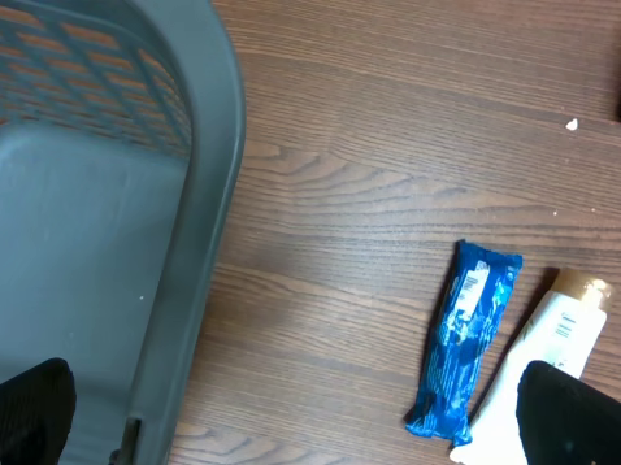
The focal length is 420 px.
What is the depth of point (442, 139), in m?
0.41
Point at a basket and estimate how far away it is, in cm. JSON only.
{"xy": [59, 104], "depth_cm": 32.7}
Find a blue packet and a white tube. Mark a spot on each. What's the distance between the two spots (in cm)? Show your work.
Blue packet: at (486, 272), depth ≈ 38.4 cm
White tube: at (557, 337), depth ≈ 37.3 cm
Difference across the image ≈ 8.2 cm
Depth difference = 38.4 − 37.3 = 1.1 cm
Straight-line distance = √(difference across the image² + depth difference²) = √(8.2² + 1.1²) = 8.3 cm
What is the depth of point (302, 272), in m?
0.41
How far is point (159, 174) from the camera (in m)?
0.41
